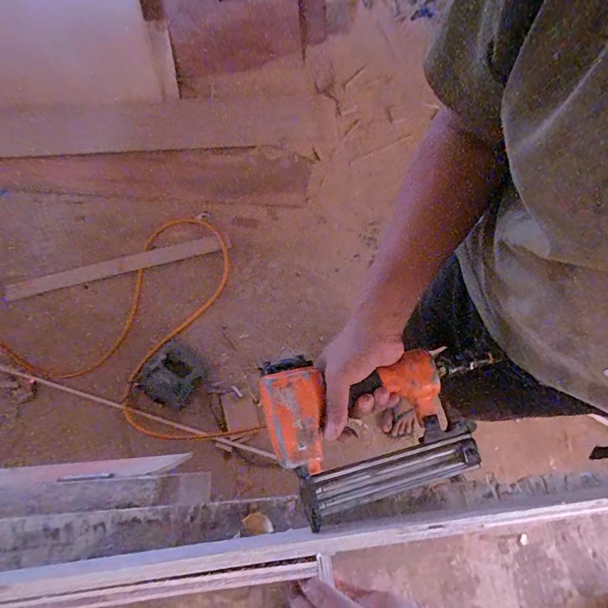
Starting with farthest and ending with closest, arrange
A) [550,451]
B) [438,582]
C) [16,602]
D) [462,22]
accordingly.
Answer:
[550,451] > [438,582] > [16,602] > [462,22]

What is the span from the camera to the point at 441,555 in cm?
39.0

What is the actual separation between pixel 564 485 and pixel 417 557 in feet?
0.614

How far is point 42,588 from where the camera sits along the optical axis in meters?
0.324

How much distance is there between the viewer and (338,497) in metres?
0.378

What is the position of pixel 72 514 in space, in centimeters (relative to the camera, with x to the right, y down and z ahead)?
(-25.7, 23.3, 40.5)

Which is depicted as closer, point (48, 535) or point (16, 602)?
point (16, 602)

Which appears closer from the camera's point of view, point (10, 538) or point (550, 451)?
point (10, 538)

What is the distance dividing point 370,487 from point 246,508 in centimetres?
13.8

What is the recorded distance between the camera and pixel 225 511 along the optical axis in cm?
40.1

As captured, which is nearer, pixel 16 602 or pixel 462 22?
pixel 462 22

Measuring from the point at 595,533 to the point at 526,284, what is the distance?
308 millimetres

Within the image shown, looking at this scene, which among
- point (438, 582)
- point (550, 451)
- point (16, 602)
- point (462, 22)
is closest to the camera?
point (462, 22)

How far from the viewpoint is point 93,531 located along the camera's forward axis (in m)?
0.395

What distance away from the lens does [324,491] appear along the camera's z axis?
0.376 meters

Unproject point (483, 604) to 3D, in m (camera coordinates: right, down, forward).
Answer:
(0.181, 0.304, 0.371)

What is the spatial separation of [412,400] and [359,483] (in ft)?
0.345

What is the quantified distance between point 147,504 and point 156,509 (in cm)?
2.7

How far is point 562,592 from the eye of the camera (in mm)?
374

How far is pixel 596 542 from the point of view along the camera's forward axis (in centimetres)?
39.4

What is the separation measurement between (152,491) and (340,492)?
0.729 feet

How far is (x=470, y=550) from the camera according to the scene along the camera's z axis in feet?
1.280

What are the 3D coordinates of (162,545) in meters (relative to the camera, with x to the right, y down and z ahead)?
(-0.149, 0.253, 0.384)
